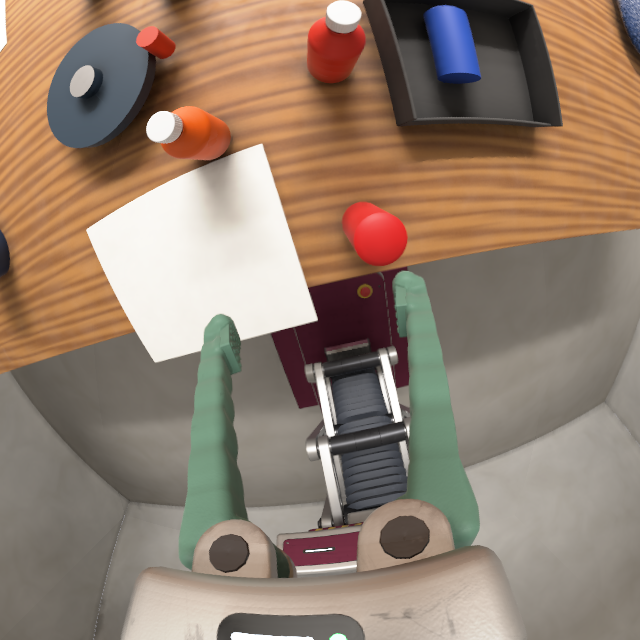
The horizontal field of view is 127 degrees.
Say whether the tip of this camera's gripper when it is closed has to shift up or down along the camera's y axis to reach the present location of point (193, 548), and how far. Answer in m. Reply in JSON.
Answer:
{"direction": "down", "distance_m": 0.057}

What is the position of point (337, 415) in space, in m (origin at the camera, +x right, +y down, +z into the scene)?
(0.049, 0.265, 0.769)

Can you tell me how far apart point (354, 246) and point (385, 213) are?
1.66 inches

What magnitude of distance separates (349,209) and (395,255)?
9.4 cm

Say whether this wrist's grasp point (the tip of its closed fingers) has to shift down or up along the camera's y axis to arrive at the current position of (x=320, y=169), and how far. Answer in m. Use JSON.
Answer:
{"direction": "up", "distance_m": 0.167}

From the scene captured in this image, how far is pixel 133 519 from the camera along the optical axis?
2058 millimetres

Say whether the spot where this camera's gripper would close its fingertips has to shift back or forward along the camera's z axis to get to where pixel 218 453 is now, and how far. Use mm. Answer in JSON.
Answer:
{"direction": "back", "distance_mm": 99}

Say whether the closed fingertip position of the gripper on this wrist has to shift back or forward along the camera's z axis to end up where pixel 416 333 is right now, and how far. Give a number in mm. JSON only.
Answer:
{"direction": "back", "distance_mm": 64}

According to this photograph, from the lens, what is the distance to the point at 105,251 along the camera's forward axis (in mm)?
322

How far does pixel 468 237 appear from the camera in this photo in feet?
1.137

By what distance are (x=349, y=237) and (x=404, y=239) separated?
0.058 metres

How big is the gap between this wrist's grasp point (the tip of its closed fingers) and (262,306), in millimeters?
220

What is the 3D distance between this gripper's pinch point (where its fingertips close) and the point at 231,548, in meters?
0.140

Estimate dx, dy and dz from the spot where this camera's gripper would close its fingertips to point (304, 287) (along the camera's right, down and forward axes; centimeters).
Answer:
(-1.6, -3.6, 19.7)

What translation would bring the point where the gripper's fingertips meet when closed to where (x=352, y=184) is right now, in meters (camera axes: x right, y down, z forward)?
(0.042, -0.153, 0.138)

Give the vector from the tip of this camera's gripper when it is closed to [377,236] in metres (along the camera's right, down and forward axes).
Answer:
(0.056, -0.069, 0.076)

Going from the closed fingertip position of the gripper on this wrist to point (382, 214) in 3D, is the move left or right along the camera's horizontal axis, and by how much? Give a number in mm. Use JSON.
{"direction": "right", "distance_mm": 60}

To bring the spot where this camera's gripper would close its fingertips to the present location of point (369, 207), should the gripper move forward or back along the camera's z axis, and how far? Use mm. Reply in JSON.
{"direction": "forward", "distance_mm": 103}

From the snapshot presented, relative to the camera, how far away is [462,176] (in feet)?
1.002

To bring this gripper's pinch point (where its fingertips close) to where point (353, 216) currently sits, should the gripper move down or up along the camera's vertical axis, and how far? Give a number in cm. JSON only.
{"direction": "up", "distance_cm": 10.0}
